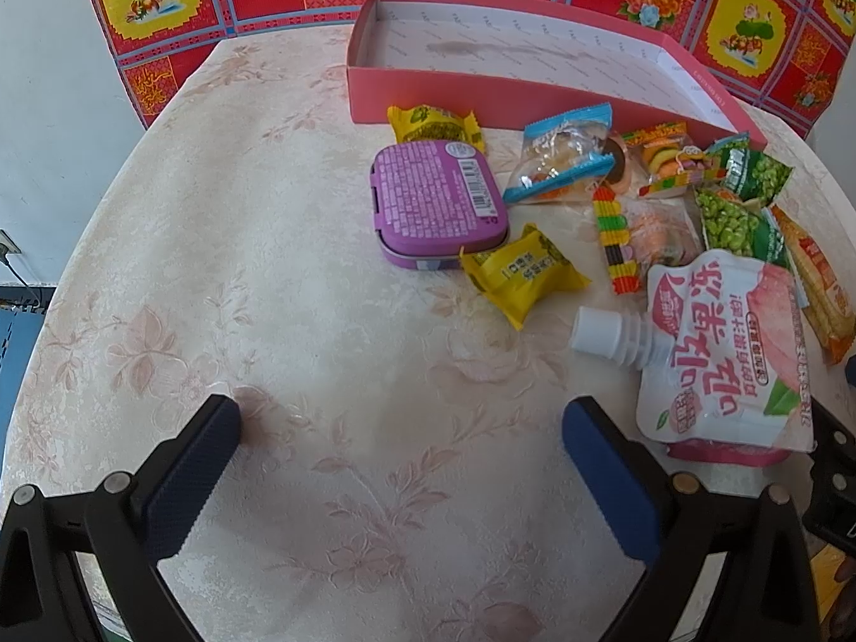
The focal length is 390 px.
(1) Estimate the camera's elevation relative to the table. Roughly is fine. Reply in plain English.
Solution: The camera is 5 inches above the table.
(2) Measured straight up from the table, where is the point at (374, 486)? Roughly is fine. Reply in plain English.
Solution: The point at (374, 486) is 0 inches above the table.
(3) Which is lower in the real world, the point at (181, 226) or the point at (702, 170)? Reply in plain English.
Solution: Of the point at (181, 226) and the point at (702, 170), the point at (181, 226) is lower.
